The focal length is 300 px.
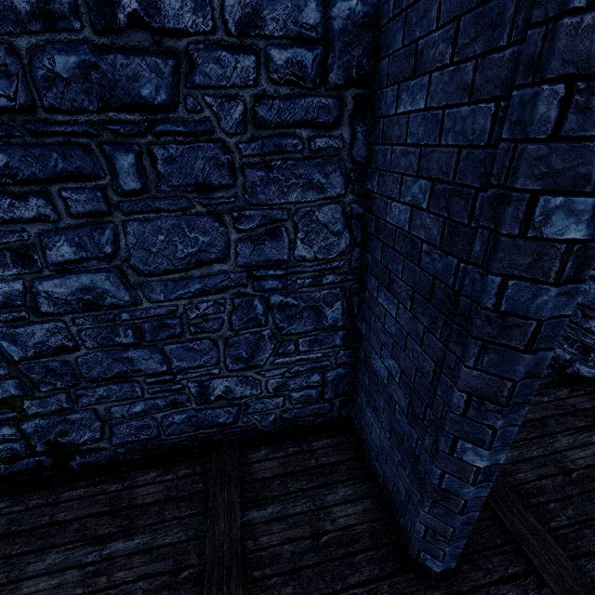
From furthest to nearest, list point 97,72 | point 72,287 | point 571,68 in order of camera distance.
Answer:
point 72,287 > point 97,72 > point 571,68

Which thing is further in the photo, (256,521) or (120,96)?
(256,521)

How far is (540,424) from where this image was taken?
13.3ft

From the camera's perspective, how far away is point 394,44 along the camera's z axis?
6.64 ft

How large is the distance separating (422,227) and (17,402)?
4.24 m

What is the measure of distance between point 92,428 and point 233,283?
2465 mm

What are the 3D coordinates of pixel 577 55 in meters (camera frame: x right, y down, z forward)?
(0.94, -0.82, 1.00)

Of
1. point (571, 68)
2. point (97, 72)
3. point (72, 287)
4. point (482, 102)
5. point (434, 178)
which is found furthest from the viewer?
point (72, 287)

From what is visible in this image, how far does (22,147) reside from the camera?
218cm

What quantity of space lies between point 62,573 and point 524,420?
18.4 feet

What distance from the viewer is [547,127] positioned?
111 centimetres

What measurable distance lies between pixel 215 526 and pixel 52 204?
11.1 ft

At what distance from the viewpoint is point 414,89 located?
1878 millimetres

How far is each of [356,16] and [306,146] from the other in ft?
3.05

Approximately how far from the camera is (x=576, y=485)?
11.0 feet

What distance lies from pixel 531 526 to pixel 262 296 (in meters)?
3.57

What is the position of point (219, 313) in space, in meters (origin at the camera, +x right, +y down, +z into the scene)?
(-0.81, 0.17, 3.10)

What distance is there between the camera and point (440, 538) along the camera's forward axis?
2.41 metres

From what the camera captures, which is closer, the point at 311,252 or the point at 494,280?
the point at 494,280

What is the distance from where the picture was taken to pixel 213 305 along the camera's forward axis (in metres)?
3.04

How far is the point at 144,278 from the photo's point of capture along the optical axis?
2783mm

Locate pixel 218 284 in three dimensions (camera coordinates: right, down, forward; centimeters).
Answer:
(-79, -13, 294)

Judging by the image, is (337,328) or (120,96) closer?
(120,96)
